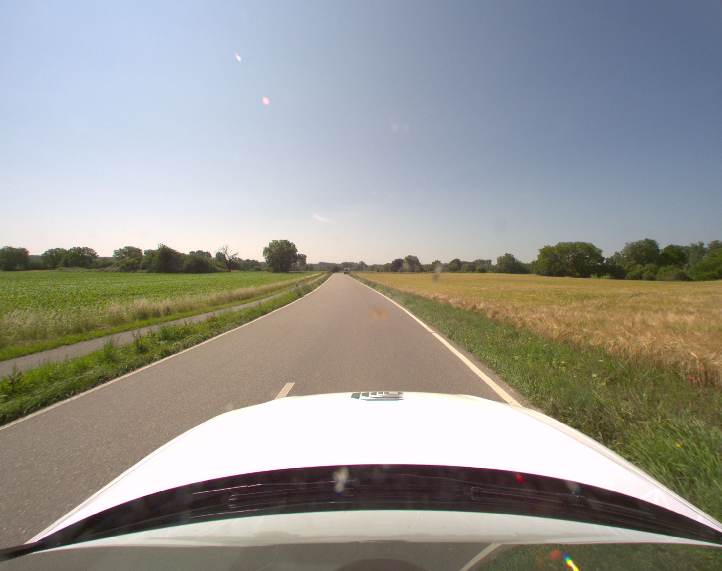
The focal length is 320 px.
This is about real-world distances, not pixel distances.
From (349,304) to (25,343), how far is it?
11.4 m

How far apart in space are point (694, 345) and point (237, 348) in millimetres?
7931

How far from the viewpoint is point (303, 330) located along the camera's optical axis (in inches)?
360

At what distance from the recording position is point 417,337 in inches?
300

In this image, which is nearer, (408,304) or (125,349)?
(125,349)

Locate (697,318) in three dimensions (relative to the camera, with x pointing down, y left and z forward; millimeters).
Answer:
(796, -8361, 7649)

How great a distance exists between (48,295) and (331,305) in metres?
29.1

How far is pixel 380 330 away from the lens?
28.7 feet

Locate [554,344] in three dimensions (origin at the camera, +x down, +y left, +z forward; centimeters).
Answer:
(113, -379, 616)

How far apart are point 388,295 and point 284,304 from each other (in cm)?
770

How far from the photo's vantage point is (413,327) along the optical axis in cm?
905

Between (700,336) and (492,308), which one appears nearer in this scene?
(700,336)

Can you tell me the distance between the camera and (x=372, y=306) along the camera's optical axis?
51.3ft

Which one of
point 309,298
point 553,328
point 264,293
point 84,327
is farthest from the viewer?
point 264,293

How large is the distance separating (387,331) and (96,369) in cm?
599

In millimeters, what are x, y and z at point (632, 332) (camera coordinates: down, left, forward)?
(781, -4608, 5269)

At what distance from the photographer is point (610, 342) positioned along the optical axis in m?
5.29

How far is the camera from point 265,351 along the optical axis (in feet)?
22.0

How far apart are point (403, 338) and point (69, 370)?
241 inches

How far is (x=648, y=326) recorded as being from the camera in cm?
613

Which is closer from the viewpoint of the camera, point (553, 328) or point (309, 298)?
point (553, 328)

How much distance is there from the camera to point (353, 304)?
661 inches

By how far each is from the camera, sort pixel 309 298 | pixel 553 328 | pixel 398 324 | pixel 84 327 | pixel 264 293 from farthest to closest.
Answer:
1. pixel 264 293
2. pixel 309 298
3. pixel 84 327
4. pixel 398 324
5. pixel 553 328
